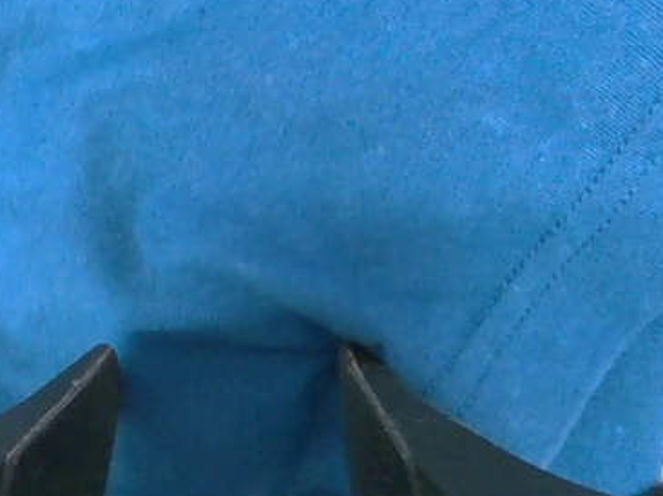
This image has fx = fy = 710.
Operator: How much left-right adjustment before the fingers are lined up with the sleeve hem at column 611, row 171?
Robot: Roughly 6.7 centimeters right for the sleeve hem at column 611, row 171.
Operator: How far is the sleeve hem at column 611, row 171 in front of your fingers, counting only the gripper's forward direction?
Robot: About 0.9 centimeters along the axis.
